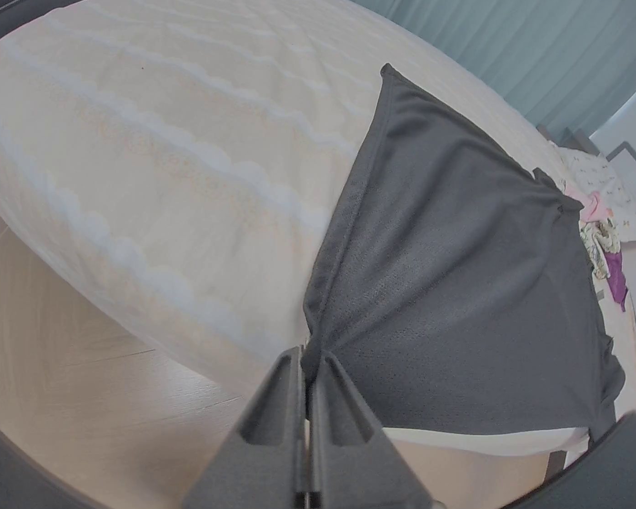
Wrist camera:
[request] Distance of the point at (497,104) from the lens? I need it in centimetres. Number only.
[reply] 66
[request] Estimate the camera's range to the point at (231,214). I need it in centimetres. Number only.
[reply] 12
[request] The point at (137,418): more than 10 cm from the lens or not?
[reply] Yes.
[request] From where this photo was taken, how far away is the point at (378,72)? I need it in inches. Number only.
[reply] 11
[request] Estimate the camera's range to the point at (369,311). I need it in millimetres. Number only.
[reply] 124
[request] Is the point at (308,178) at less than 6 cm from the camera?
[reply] No.
